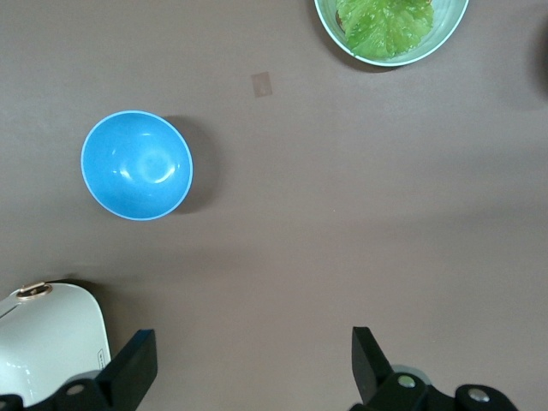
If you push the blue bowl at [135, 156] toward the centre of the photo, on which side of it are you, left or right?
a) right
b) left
b
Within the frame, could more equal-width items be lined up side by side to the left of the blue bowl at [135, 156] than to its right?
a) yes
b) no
b
